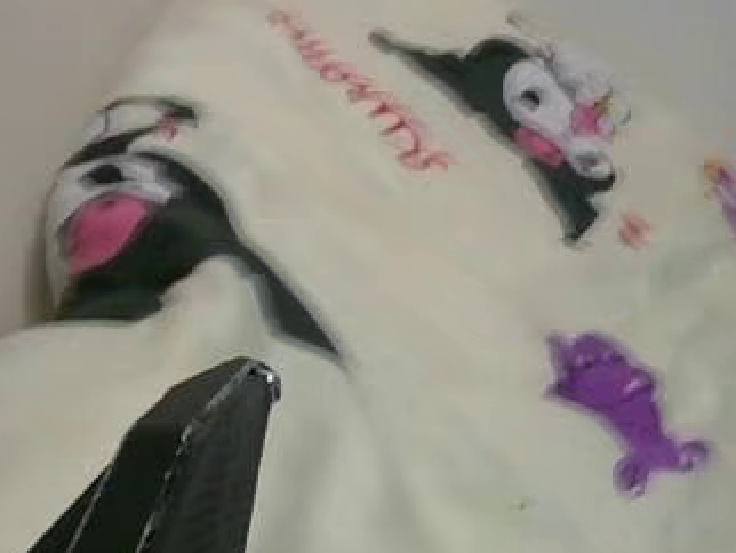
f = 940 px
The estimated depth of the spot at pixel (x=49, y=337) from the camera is 27 cm.
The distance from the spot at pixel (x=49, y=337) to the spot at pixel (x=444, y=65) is 50 cm.
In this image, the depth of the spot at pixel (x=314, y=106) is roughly 54 cm.
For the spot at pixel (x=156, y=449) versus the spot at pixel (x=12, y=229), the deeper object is the spot at pixel (x=12, y=229).
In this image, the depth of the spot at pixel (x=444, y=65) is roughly 72 cm.
